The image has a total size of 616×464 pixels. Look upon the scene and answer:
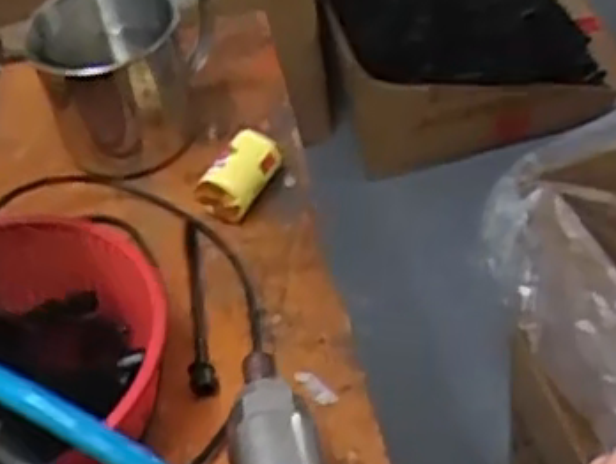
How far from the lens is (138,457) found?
0.264 m

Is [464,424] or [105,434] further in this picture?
[464,424]

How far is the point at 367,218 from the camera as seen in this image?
1.678m

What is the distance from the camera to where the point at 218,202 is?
0.487 metres

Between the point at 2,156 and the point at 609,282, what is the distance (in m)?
0.449

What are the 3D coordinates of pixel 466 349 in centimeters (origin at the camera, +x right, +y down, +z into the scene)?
(21.5, 16.2, 147.4)

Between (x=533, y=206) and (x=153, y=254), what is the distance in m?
0.468

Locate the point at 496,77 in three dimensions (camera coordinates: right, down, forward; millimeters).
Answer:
(267, -218, 1577)

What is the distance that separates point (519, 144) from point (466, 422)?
42.8cm

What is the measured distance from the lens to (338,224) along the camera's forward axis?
1.676 m

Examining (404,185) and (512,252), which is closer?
(512,252)

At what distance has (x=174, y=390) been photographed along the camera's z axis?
0.434m

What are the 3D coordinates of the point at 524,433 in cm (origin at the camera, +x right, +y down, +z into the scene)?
(20.0, 18.6, 99.3)

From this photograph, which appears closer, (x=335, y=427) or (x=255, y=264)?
(x=335, y=427)

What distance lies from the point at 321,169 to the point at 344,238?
151mm

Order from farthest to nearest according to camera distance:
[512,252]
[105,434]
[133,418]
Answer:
[512,252]
[133,418]
[105,434]

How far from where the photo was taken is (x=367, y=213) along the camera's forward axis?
65.66 inches

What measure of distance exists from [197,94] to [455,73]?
1065mm

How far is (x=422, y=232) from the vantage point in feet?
5.770

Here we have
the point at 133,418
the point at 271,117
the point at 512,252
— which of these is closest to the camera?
the point at 133,418

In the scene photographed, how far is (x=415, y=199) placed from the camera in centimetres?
166.9

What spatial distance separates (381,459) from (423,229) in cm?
136.7

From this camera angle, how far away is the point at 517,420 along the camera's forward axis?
1000 millimetres
